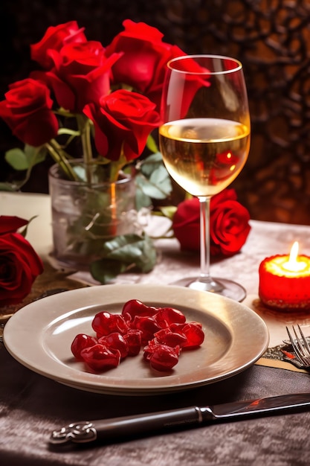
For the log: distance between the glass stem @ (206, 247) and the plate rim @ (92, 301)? around 14.6 centimeters
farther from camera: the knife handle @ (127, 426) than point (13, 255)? no
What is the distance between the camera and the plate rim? around 98.0 centimeters
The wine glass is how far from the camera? around 101.3 centimeters
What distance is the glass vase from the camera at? around 113.4 centimeters
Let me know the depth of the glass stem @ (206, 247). around 107.0 centimeters
